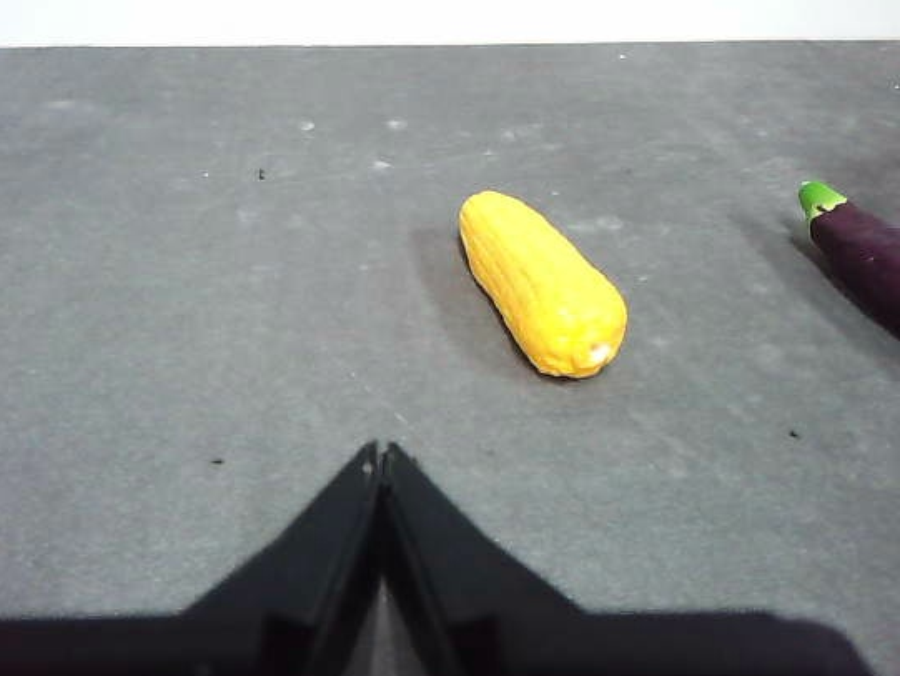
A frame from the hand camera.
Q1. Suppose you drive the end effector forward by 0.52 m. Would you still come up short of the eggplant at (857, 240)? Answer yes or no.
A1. No.

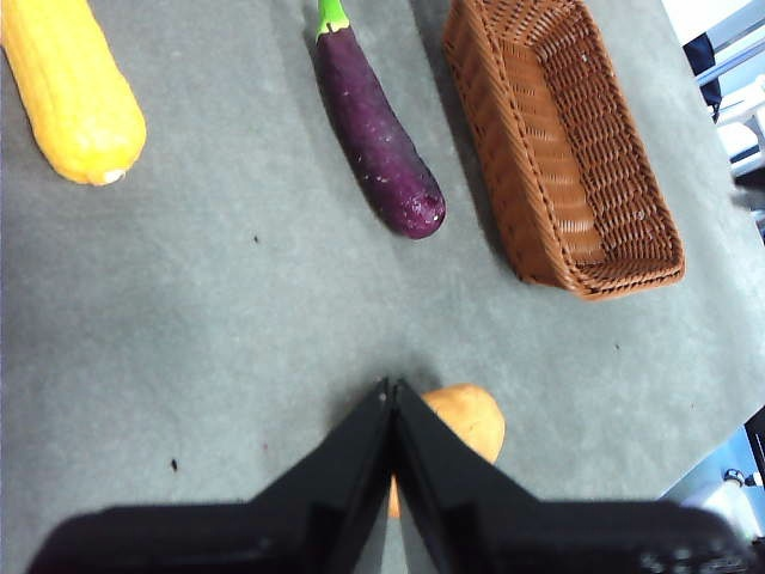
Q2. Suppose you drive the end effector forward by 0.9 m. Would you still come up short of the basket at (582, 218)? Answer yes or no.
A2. No.

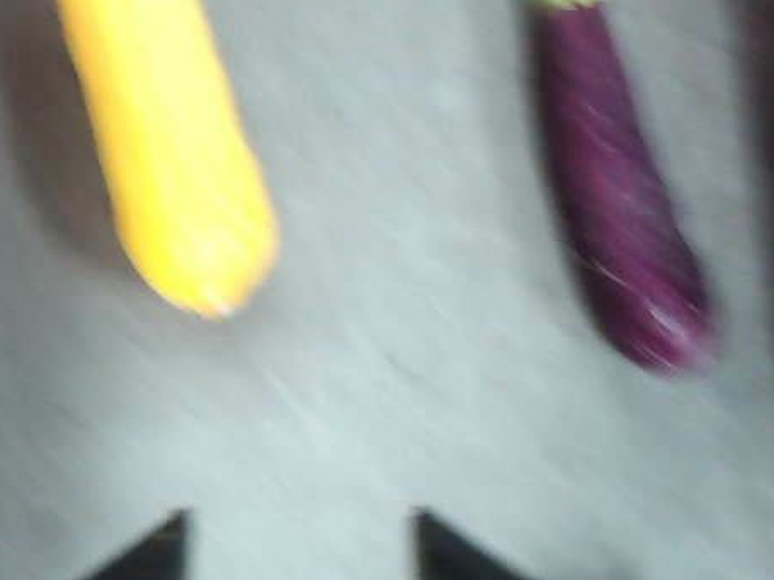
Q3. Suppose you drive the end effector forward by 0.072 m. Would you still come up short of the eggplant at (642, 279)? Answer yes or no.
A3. Yes.

